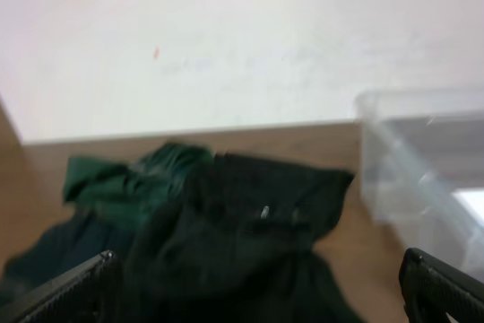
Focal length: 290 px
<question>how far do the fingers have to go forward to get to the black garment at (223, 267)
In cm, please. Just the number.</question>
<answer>9.8</answer>
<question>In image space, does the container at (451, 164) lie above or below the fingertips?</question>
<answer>Above</answer>
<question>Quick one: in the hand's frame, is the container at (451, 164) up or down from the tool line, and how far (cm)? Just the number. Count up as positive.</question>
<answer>-10.2</answer>
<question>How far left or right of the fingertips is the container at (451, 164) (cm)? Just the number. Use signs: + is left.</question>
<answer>-26.4</answer>
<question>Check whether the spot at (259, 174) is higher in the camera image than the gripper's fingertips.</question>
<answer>Yes</answer>
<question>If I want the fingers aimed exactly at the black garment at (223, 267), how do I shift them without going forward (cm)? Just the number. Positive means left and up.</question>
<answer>(2.4, -10.3)</answer>
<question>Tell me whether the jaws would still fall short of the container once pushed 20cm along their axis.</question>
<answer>Yes</answer>
